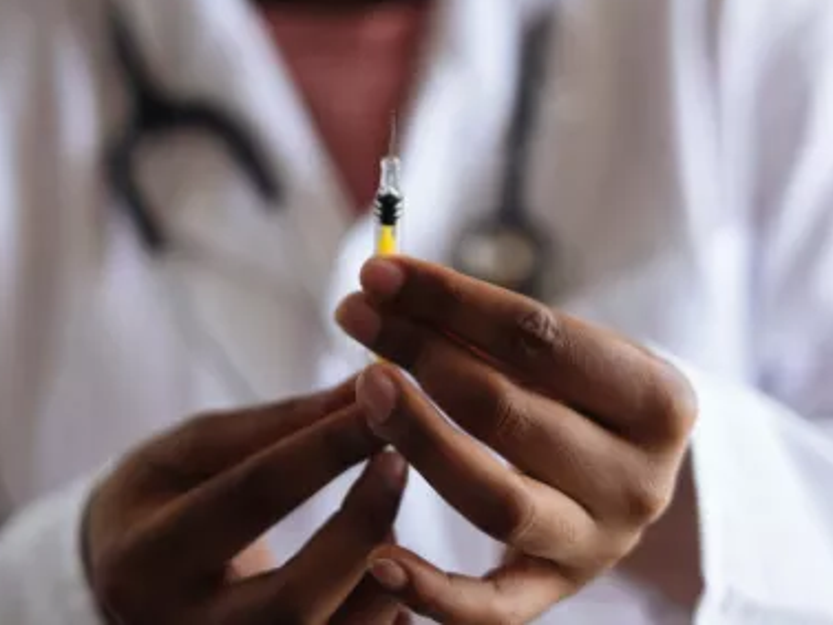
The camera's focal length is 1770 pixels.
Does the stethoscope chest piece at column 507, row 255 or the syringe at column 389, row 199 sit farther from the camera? the stethoscope chest piece
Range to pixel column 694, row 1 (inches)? around 31.7 in
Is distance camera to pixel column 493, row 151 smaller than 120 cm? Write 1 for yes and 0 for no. 1
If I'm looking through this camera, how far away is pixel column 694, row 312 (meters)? around 0.763 m
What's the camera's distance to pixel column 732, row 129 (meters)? around 0.790 m
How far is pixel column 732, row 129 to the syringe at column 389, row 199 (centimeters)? around 29.4 cm
